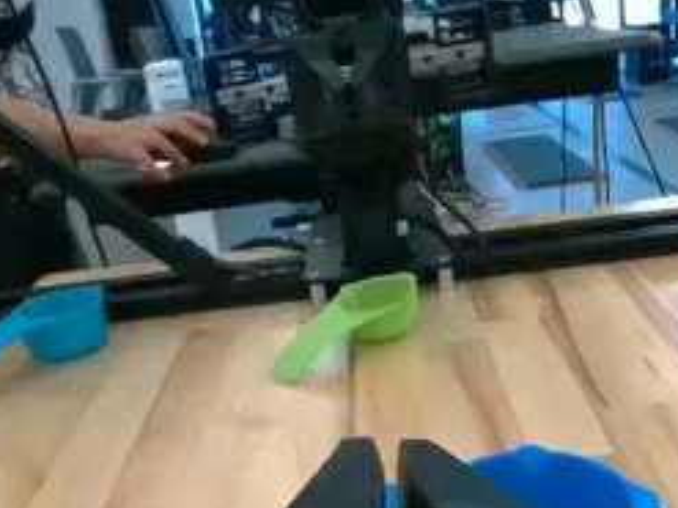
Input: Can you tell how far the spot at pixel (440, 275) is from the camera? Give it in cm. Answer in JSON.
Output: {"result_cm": 74.4}
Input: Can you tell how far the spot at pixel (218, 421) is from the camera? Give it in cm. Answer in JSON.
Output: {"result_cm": 55.5}
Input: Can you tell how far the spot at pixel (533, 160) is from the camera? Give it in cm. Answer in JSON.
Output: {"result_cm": 441.8}
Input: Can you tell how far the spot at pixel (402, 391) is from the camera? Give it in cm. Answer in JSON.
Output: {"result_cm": 56.6}
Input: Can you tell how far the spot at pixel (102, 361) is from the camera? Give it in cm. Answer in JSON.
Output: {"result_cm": 68.2}
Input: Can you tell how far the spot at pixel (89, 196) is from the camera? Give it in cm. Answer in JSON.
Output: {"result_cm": 73.7}
